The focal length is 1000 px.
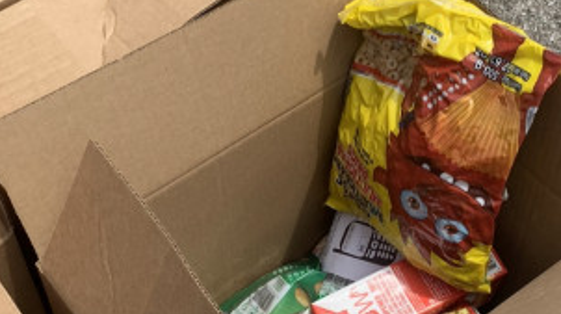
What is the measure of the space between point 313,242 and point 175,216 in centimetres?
33

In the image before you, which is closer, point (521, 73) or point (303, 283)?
point (521, 73)

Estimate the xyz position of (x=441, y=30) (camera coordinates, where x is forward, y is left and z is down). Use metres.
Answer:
(1.21, -0.20, -0.15)

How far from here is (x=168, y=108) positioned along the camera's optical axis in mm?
1175

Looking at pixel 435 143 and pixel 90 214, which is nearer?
pixel 90 214

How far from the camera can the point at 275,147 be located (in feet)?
4.37

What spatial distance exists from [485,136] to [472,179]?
2.8 inches

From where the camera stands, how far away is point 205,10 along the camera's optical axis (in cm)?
132

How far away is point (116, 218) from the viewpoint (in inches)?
40.4

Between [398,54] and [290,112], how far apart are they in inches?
6.3

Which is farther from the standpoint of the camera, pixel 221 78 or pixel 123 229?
pixel 221 78

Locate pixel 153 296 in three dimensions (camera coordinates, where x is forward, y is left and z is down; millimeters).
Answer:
(991, 122, 134)

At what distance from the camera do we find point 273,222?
1447 millimetres

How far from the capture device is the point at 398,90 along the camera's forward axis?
4.20 ft

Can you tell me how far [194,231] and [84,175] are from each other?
280mm

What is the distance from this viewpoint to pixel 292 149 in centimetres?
136

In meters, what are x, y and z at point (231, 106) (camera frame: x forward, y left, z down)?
(1.23, 0.06, -0.06)

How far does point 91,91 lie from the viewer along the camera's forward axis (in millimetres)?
1105

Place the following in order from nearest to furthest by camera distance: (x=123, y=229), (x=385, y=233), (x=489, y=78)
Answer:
(x=123, y=229), (x=489, y=78), (x=385, y=233)

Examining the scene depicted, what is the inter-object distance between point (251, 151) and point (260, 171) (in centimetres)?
6

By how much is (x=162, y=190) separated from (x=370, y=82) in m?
0.30

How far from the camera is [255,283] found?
1498 millimetres

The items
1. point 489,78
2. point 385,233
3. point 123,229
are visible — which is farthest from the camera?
point 385,233
